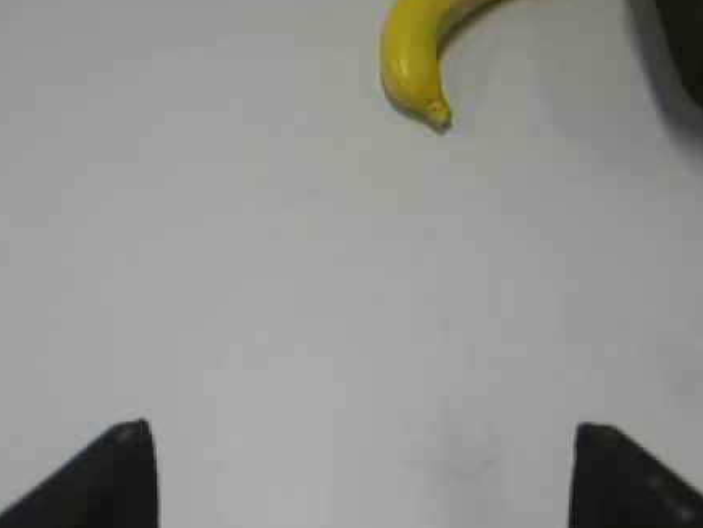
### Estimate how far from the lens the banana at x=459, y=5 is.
around 0.477 m

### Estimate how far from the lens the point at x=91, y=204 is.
around 0.431 m

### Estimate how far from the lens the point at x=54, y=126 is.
around 0.469 m

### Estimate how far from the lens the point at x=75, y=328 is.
around 0.383 m

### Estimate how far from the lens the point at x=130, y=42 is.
around 0.514 m

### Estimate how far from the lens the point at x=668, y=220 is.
around 0.402 m

